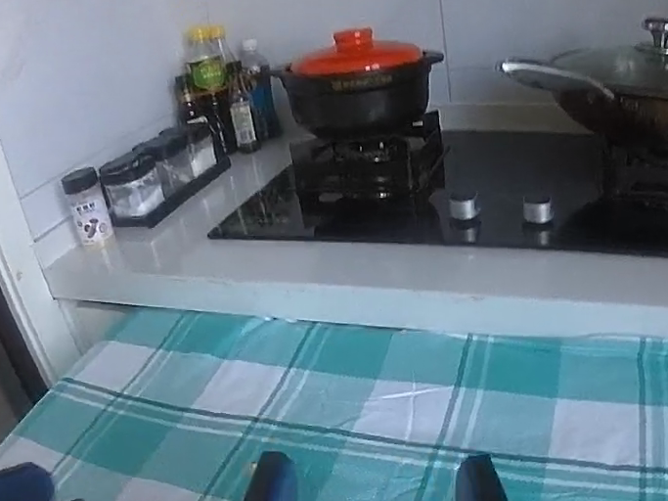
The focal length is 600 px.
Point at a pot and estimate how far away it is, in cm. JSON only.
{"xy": [358, 89], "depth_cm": 74.9}
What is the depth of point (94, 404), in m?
0.593
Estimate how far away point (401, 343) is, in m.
0.612
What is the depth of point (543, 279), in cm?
58.8
